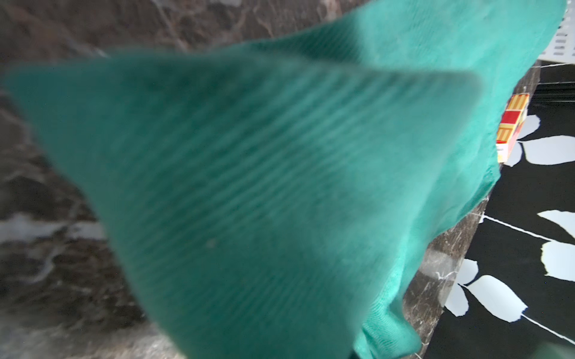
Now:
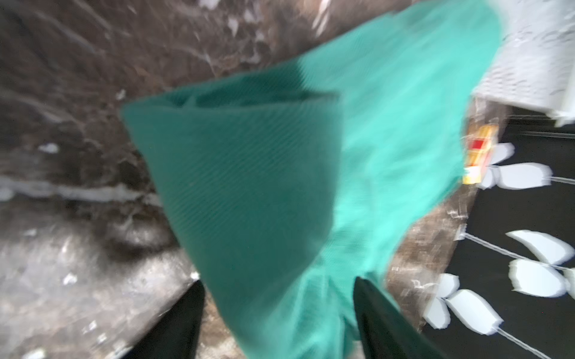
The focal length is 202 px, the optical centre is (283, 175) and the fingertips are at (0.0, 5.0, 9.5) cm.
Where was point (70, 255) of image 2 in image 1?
out of view
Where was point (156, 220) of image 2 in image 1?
[97, 260]
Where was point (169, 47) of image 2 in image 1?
out of view
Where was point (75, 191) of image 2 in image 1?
out of view
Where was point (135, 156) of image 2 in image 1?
[39, 167]
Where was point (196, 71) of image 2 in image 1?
[131, 16]
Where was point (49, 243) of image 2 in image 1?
out of view
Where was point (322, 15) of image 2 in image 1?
out of view
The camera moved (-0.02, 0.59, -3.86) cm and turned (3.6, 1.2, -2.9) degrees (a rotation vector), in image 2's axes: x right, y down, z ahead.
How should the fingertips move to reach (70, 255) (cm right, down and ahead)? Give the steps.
Same point in image 1: out of view, so can't triangulate
Estimated depth ≈ 8.7 cm
Right of the camera ≈ -9.2 cm
Down from the camera ≈ 3.2 cm
From the fingertips = (right, down, depth) - fingertips = (-9.2, 3.2, 8.7) - (0.0, 5.0, 9.5) = (-9.2, -1.8, -0.8) cm
Is that point where the fingertips would close? no
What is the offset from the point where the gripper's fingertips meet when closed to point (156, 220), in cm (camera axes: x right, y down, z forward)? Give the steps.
Same point in image 1: (97, 260)
Lens distortion: small
With the camera's turn undone = (97, 260) rotated by (-3.6, -1.2, 2.9) degrees = (79, 267)
Disparity in x = 79 - 156 = -77 px
Pixels from centre = 79 - 283 = -204 px
Depth = (focal length * move right - pixels from centre * move ahead) / disparity = (202 * (-0.02) - (-204) * (-3.86)) / (-77) = (-4.04 - 787.44) / (-77) = -791.48 / (-77) = 10.3 cm
Right of the camera = (x - centre x) * depth / focal length = (156 - 283) * 10.3 / 202 = -6.5 cm
Down from the camera = (y - centre y) * depth / focal length = (220 - 175) * 10.3 / 202 = 2.3 cm
From the fingertips = (right, down, depth) - fingertips = (-6.5, 2.3, 10.3) - (0.0, 5.0, 9.5) = (-6.5, -2.7, 0.8) cm
Is that point where the fingertips would close? no
